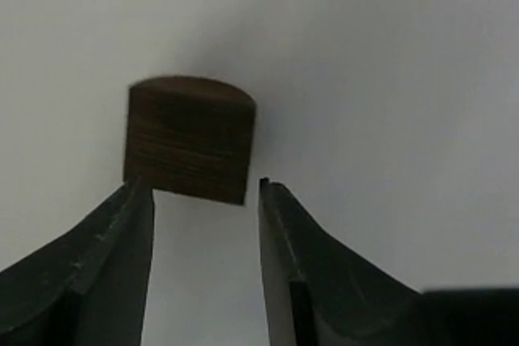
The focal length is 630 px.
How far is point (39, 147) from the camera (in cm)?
20.2
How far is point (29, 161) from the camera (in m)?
0.204
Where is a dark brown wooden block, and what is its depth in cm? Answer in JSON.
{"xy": [190, 123], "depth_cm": 16.7}
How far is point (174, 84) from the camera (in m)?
0.174
